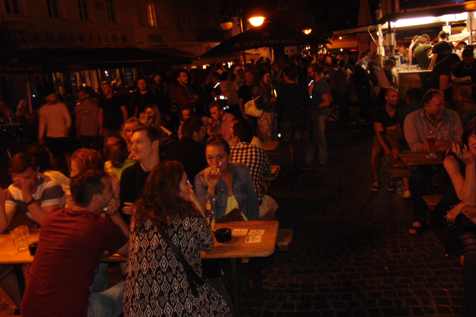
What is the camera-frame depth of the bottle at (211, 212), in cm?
256.2
